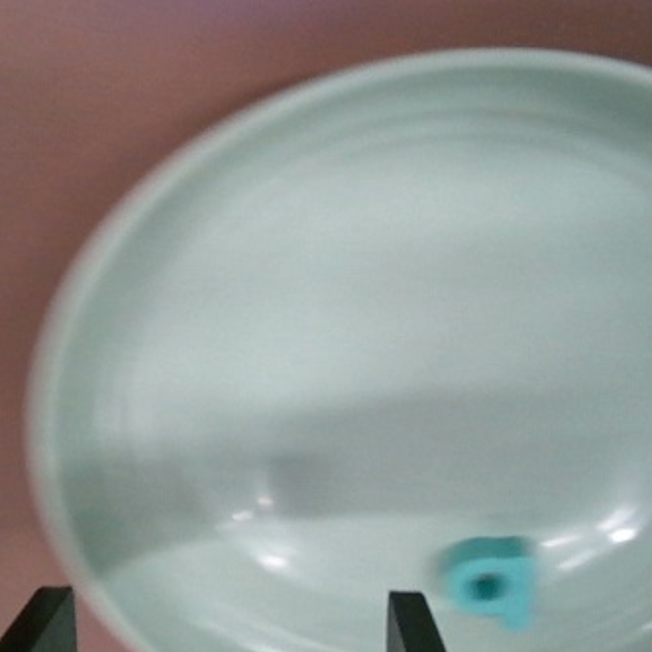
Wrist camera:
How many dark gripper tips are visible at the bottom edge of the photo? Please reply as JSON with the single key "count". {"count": 2}
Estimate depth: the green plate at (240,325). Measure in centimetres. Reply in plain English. Approximately 18.6 cm.
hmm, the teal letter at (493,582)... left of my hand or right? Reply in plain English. Should be right.
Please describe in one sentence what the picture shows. The picture shows a small teal object with a hole in it resting in a pale green, shiny round dish on a reddish-brown surface, with two dark gripper tips at the bottom edge.
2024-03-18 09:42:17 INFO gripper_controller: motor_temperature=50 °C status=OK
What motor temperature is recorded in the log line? The recorded motor temperature is 50 °C.
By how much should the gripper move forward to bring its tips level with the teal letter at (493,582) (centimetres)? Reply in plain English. About 5.5 cm along the axis.
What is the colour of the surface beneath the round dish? The surface is reddish-brown.
